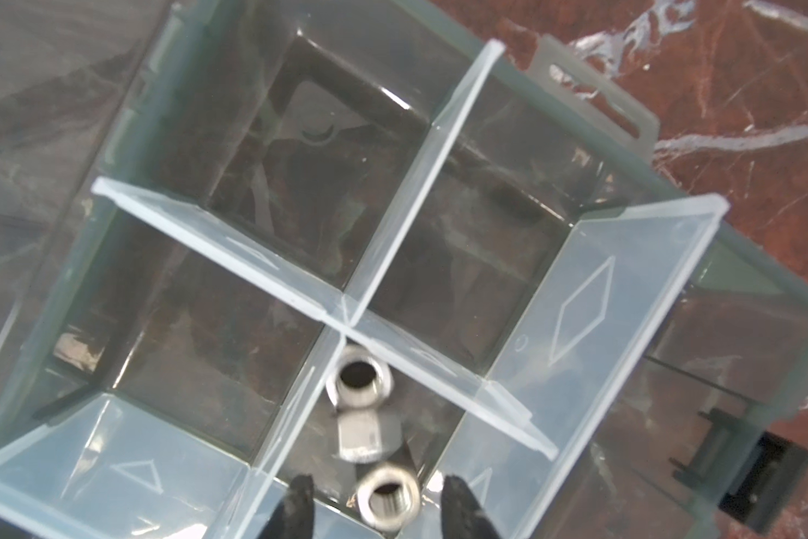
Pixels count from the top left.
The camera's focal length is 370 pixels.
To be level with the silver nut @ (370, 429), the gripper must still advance 1.4 in.
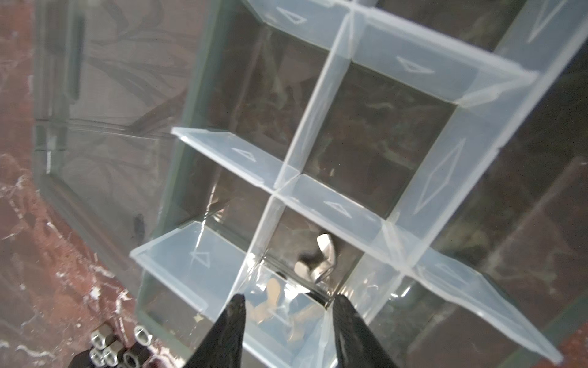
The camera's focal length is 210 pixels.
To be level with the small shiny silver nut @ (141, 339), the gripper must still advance 3.1 in.
